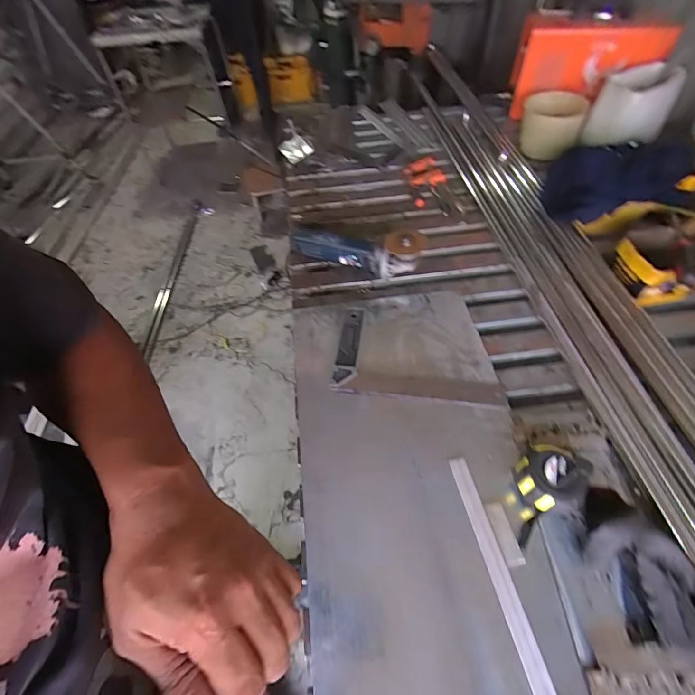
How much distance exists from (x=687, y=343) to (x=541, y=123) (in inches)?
25.92

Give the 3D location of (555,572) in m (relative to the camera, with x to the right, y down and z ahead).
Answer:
(0.266, 0.288, 0.480)

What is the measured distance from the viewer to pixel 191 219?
8.026ft

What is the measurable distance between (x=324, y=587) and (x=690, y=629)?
41.0 centimetres

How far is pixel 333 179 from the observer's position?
103.3 centimetres

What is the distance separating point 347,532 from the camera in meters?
0.521

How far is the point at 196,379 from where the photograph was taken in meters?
1.704

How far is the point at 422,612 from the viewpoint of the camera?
0.461 m

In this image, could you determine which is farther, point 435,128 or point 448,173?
point 435,128

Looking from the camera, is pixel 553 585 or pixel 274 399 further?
pixel 274 399

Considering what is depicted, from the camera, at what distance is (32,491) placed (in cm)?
23.2

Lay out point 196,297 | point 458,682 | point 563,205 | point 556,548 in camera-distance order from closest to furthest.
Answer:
point 458,682 < point 556,548 < point 563,205 < point 196,297

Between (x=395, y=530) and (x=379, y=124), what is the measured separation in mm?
1169

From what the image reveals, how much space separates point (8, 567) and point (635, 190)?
994 millimetres

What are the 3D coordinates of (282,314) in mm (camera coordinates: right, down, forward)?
(-329, -164, 1884)

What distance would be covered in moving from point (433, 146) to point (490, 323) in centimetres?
61.6

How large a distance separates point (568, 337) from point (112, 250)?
8.073 feet

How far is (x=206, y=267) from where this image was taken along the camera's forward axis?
2158mm

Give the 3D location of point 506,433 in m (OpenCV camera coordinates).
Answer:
(0.249, 0.135, 0.585)

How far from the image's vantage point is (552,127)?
0.966 m

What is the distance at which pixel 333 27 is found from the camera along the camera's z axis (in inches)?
85.89

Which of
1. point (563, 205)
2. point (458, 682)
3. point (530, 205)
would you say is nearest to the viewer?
point (458, 682)

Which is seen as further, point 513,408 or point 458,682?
point 513,408
